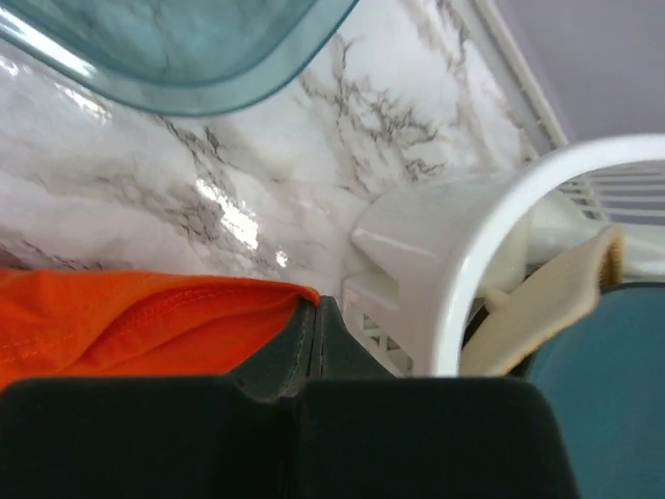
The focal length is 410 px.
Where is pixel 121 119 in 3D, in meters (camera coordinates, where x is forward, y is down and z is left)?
(0.238, -0.078, 0.126)

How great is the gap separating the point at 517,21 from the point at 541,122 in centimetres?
8.8

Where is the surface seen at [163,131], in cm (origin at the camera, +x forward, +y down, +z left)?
(24.8, -7.3, 10.5)

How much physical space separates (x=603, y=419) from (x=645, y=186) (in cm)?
14.9

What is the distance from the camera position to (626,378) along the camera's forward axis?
24.6 cm

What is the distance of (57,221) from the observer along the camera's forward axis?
23.7cm

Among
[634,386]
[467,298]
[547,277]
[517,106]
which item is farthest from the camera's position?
[517,106]

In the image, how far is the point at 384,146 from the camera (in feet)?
1.006

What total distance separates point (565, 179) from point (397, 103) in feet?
0.558

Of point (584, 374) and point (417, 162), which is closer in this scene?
point (584, 374)

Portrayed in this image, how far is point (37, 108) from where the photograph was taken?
0.222 m

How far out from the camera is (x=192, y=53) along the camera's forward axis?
0.244 m

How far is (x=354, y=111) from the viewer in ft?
0.959

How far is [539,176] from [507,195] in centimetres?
1.6

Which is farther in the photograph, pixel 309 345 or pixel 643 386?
pixel 643 386

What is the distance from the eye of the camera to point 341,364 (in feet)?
0.282

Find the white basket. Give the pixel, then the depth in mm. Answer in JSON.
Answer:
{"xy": [487, 222], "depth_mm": 154}

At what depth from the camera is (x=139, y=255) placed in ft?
0.845
